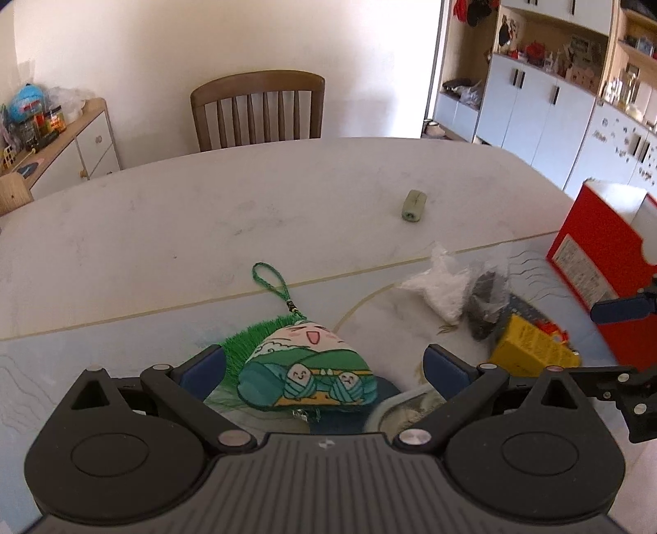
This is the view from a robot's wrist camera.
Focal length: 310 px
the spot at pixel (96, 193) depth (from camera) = 367 mm
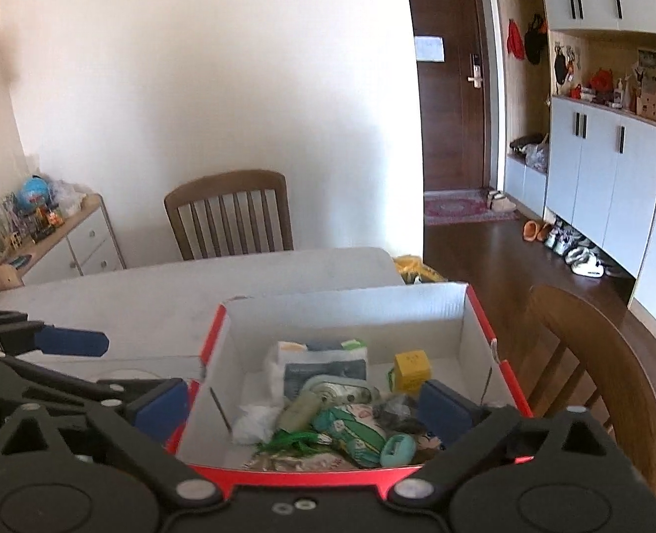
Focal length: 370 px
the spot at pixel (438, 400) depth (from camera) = 110 mm
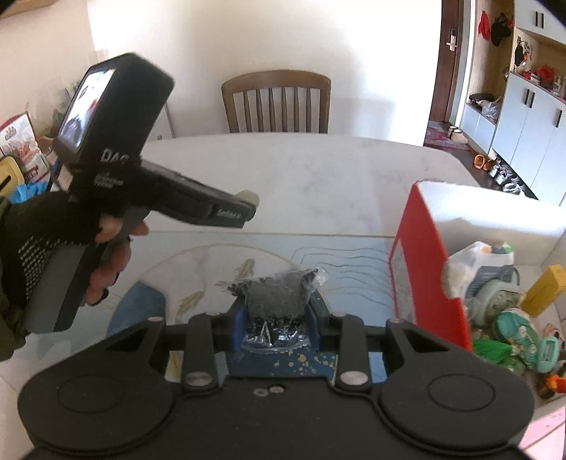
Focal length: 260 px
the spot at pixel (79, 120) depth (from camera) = 97 mm
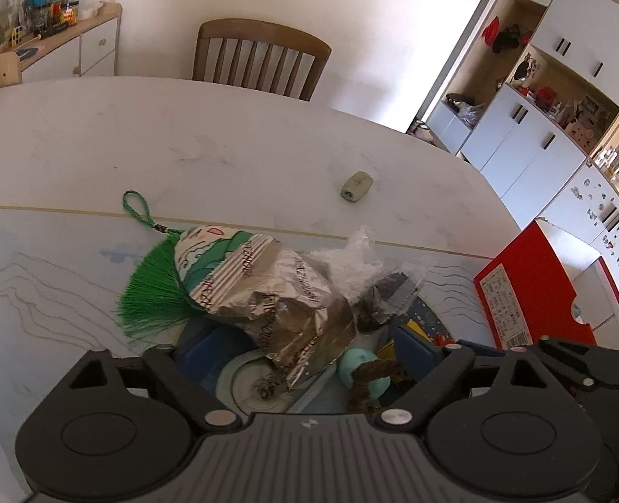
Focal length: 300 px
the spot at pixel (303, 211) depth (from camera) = 296 mm
